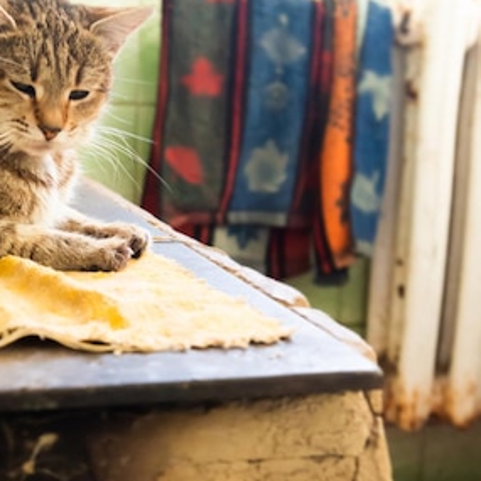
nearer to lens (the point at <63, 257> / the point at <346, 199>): point at <63, 257>
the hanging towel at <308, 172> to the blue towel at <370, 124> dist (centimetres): 10
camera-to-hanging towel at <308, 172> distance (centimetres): 198
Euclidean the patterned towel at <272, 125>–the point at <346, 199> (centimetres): 13
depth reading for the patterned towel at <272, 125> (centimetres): 193
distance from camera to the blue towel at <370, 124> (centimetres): 195
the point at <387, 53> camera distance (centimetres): 193
